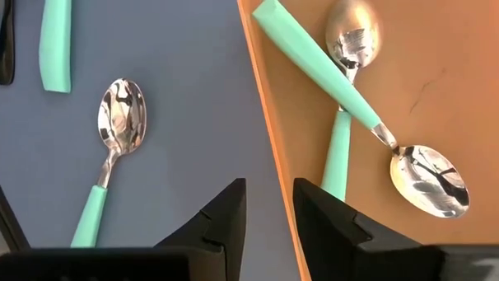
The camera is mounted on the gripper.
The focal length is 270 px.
Question: Tell me whether the jaws would still fall short of the orange-brown tray near <474, 99> once pushed 15 cm along their axis.
Answer: No.

Question: Please report the left/right offset of the orange-brown tray near <474, 99> from the gripper. A rough figure will do.
Answer: 15 cm right.

Question: wrist camera vertical offset from the gripper axis to the orange-brown tray near <474, 99>
A rough figure will do.
Answer: 2 cm up.

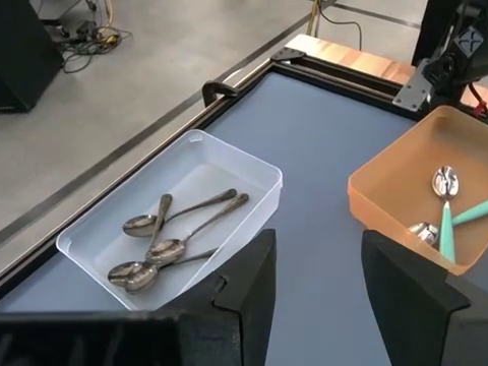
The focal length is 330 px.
Question: Tell me whether the jaws would still fall short of the orange tray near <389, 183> once pushed 28 cm along their axis.
Answer: Yes.

Question: Please report the left/right offset of the orange tray from the gripper. A rough figure will do.
Answer: 15 cm right.

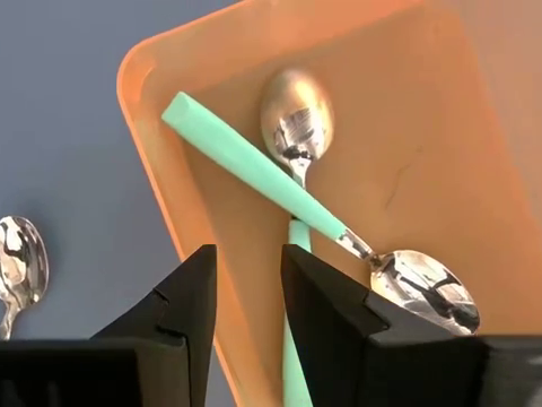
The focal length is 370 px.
Question: Tell me whether the jaws would still fall short of the orange tray near <496, 147> once pushed 5 cm along their axis.
Answer: Yes.

Question: Please report the left/right offset of the orange tray near <496, 147> from the gripper. A rough figure will do.
Answer: 14 cm right.

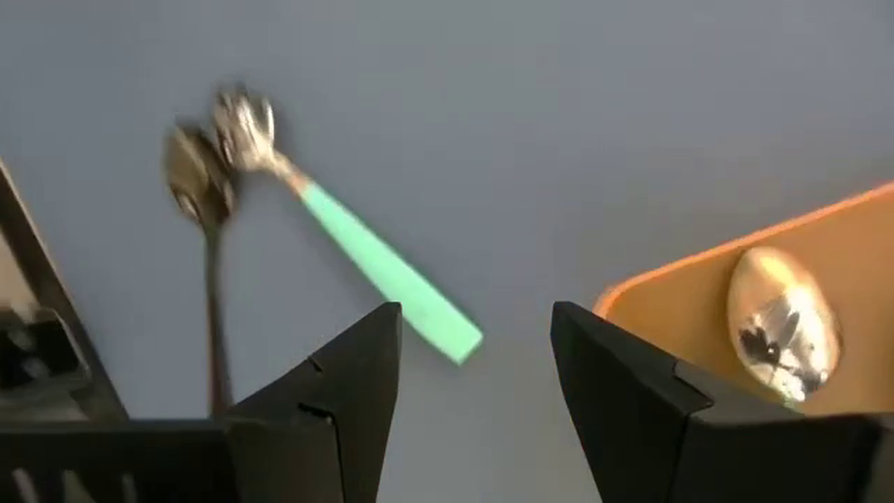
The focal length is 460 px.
Question: Tell me whether the jaws would still fall short of the teal handle near <384, 280> once pushed 15 cm along their axis.
Answer: No.

Question: Please report the left/right offset of the teal handle near <384, 280> from the gripper. A rough figure will do.
Answer: 4 cm left.

